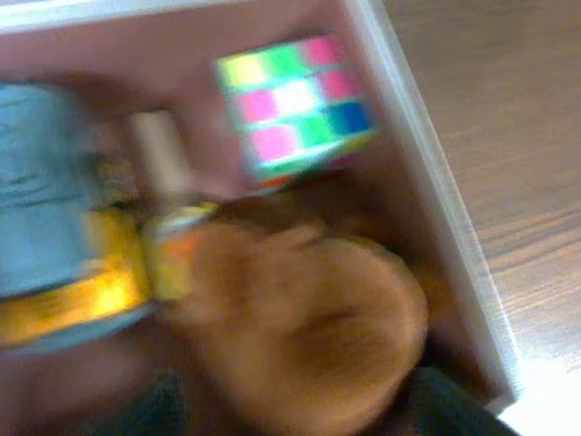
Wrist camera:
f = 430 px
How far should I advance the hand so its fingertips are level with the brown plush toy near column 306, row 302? 2.7 inches
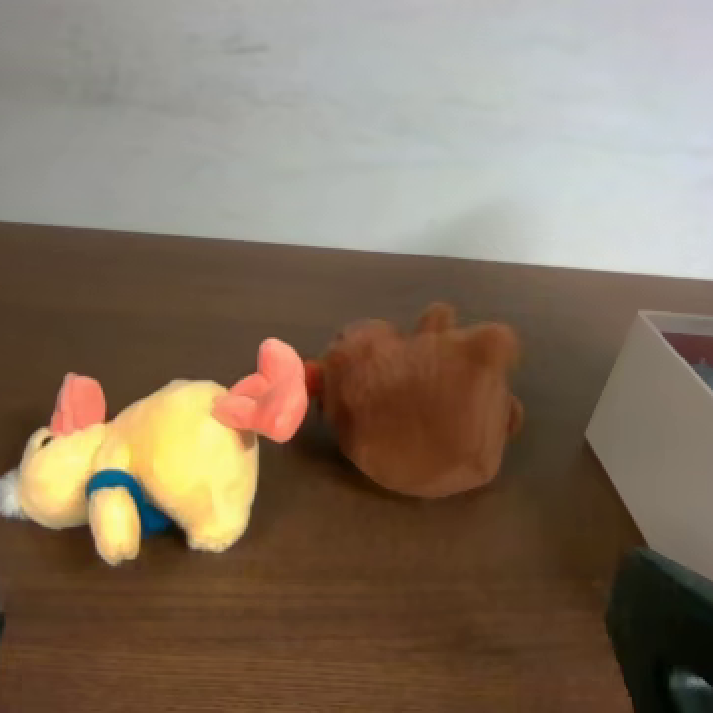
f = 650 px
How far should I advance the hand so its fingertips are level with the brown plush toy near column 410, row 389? 8.5 inches
